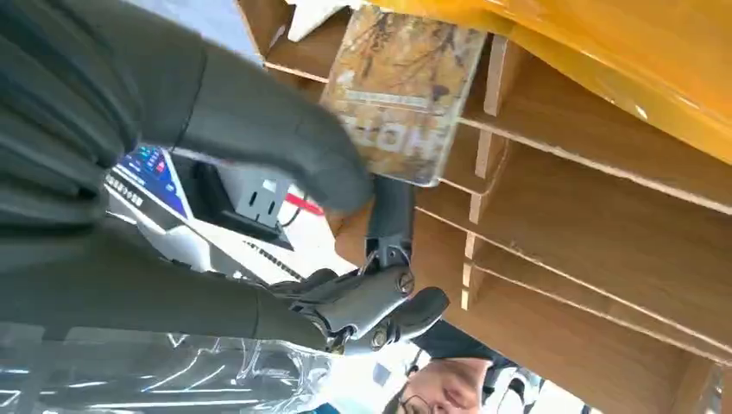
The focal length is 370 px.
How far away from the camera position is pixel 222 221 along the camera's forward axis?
1115mm

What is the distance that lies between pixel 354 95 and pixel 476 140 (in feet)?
0.155

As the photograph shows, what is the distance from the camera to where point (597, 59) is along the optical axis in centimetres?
8.2

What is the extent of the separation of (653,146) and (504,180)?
0.193 feet

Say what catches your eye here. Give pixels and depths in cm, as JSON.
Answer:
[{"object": "card", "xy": [401, 90], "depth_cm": 11.2}]

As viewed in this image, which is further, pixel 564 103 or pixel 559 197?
pixel 559 197

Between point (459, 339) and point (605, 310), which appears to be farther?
point (459, 339)

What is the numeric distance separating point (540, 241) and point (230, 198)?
1.195 m

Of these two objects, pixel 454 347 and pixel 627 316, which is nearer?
pixel 627 316

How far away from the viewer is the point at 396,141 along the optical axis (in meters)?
0.113

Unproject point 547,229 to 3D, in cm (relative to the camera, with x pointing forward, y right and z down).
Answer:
(13.9, 6.7, 0.7)

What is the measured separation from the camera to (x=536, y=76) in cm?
10.9

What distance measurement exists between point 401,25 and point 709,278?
0.414 feet

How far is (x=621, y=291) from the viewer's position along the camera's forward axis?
0.124 m

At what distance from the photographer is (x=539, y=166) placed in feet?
0.483

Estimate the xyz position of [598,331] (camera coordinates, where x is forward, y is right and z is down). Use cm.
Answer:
(18.6, 11.6, 6.1)

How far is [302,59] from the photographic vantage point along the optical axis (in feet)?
0.468

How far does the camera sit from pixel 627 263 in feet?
0.416
